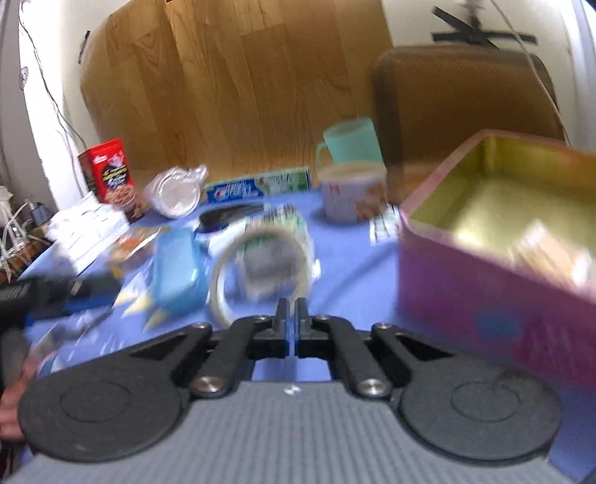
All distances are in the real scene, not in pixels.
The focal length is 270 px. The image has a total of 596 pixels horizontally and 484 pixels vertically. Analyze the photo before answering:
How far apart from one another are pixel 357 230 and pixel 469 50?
388 mm

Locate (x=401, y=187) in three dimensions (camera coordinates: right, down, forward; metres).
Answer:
(0.168, -0.077, 0.389)

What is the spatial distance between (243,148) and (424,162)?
0.347 m

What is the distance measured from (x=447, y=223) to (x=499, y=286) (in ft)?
0.473

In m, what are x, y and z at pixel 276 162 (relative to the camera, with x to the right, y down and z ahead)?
(-0.025, -0.150, 0.537)

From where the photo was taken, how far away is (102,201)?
0.479 meters

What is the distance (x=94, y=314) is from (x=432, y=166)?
21.43 inches

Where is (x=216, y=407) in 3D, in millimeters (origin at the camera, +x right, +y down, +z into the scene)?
(-15, 35, 48)

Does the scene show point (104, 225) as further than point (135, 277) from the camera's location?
Yes

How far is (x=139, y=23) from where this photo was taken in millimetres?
433

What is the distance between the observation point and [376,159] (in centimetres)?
39.2

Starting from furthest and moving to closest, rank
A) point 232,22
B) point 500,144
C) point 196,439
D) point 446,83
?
point 232,22
point 446,83
point 500,144
point 196,439

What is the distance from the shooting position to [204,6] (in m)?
0.398

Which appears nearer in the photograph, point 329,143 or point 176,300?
point 176,300

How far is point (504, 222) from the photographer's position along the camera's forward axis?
0.230 m

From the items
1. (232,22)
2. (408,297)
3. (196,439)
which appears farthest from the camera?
(232,22)

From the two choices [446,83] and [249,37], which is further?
[249,37]

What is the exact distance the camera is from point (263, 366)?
16.6 centimetres

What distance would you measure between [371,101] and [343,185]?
237mm

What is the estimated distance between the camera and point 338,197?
0.305m

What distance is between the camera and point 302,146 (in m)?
0.507

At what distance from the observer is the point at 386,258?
0.772 ft

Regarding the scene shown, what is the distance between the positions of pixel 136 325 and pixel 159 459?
25.2cm
